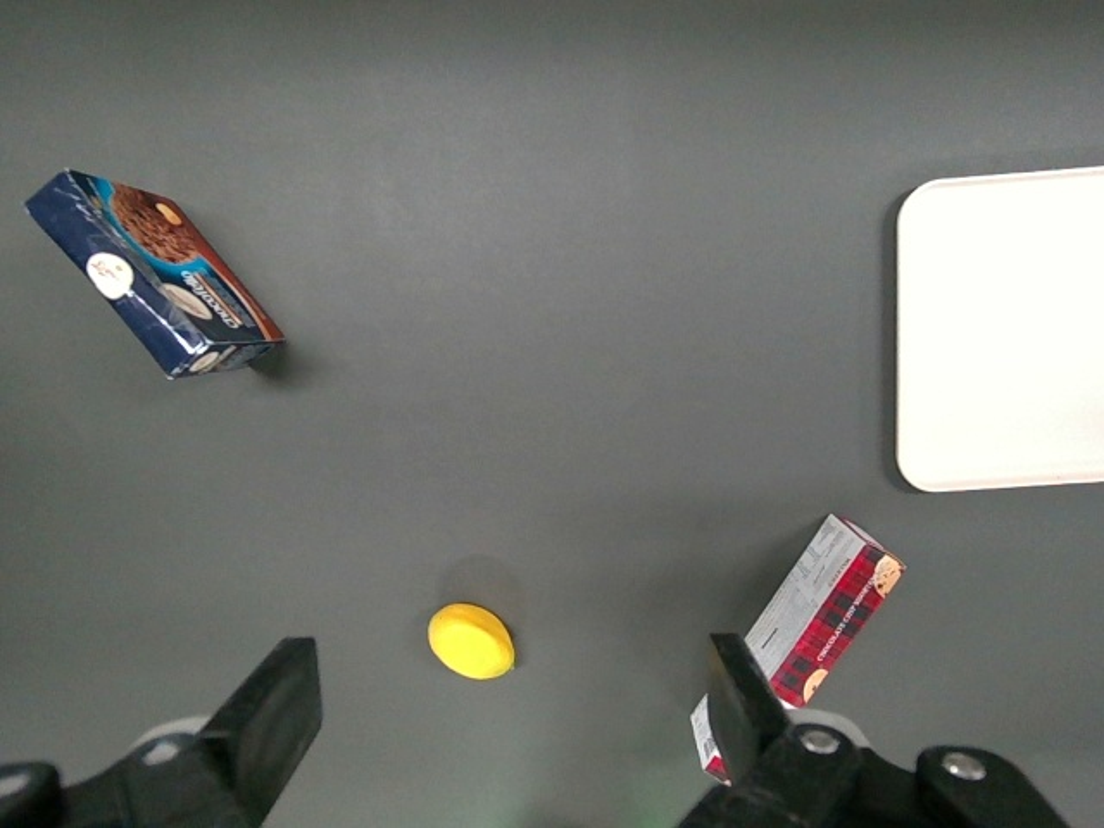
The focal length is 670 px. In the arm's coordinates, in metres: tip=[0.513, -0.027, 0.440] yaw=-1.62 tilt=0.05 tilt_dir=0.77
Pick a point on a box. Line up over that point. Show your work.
Box: at (825, 623)
Going straight down, the gripper lands at: (558, 419)
Offset right in the image: about 0.211 m
Offset up in the image: about -0.155 m
Image right, in the arm's axes = (cos(yaw), sin(yaw)) = (cos(-1.62), sin(-1.62)) = (-0.049, -0.999)
Image up, in the arm's axes = (-sin(yaw), cos(yaw)) = (0.999, -0.049)
Move = offset right * image right + offset up * image up = 0.211 * (-0.049, -0.999) + (-0.155) * (0.999, -0.049) = (-0.165, -0.203) m
Goal = tip + move = (0.513, -0.027) + (-0.165, -0.203) = (0.348, -0.230) m
Distance to move = sqrt((-0.165)^2 + (-0.203)^2) = 0.262 m
Lined up to begin with (within 0.02 m)? 0.262 >= 0.02, so no
